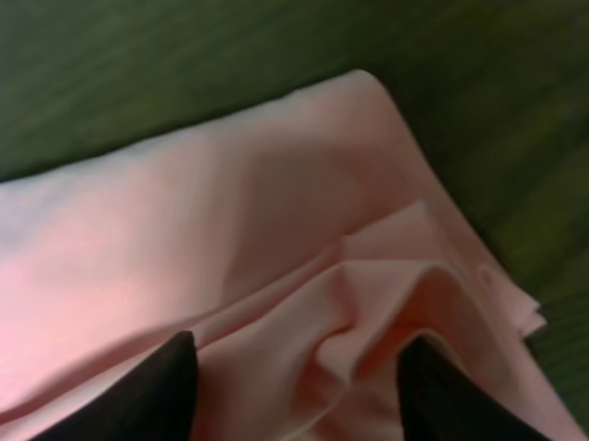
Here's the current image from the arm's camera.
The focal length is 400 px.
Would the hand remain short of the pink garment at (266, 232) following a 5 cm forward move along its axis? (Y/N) N
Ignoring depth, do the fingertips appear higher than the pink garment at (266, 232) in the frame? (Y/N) N
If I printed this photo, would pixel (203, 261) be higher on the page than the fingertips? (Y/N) Y
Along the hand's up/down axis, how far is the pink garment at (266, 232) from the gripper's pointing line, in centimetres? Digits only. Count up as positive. +1.7
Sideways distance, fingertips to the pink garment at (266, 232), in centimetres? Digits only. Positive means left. +0.9
